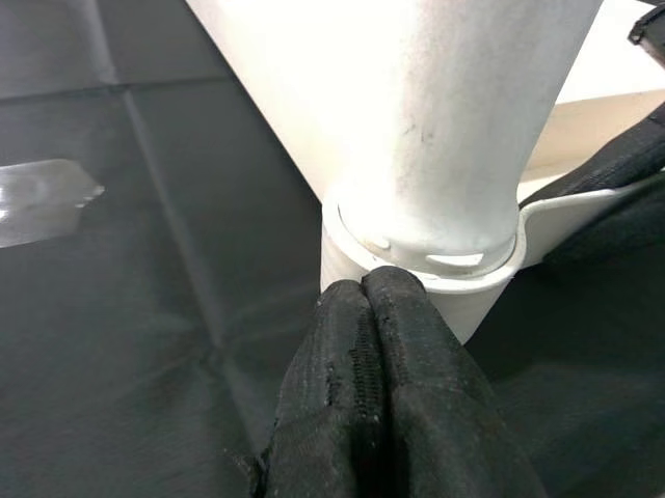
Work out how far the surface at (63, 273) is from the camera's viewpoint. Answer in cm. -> Roughly 20 cm.
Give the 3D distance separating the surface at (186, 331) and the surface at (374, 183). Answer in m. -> Roughly 0.12 m.
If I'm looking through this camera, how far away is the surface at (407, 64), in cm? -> Roughly 8 cm.
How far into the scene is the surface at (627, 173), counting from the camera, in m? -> Roughly 0.14 m.
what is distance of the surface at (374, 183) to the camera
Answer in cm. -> Roughly 10 cm.
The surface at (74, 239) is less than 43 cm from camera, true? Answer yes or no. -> Yes.
